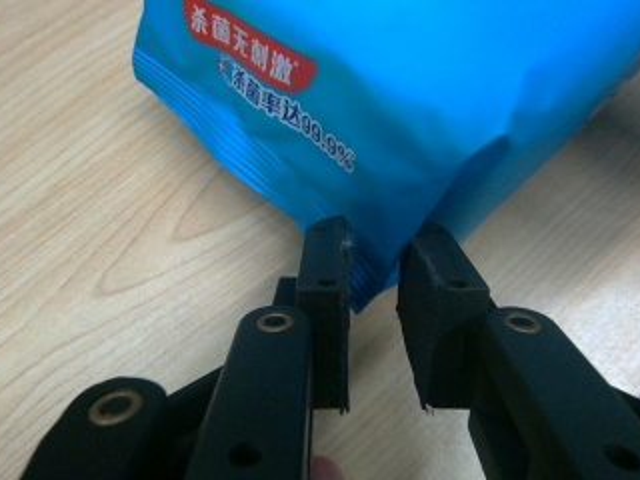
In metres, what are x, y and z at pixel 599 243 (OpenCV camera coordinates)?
(0.087, 0.001, 0.132)

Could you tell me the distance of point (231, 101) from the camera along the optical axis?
11.0 cm

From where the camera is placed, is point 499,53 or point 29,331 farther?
point 29,331

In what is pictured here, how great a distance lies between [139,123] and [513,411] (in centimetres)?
15.5

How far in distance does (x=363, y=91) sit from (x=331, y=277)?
0.141ft

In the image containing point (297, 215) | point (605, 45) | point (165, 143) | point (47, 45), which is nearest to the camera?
point (605, 45)

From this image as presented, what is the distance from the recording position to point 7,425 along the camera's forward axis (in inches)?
4.81

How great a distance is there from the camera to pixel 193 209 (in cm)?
14.6

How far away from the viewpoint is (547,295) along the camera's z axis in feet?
0.42

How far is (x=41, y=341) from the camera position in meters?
0.13

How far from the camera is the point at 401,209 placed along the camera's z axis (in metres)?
0.09

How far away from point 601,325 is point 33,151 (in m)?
0.20

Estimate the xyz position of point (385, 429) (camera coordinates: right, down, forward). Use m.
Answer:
(0.018, 0.051, 0.116)

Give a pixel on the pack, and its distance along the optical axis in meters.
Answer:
[391, 111], 0.091 meters

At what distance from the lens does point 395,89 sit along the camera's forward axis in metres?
0.09

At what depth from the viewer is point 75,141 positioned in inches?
6.33

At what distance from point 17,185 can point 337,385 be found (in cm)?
14.1

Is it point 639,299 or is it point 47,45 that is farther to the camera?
point 47,45
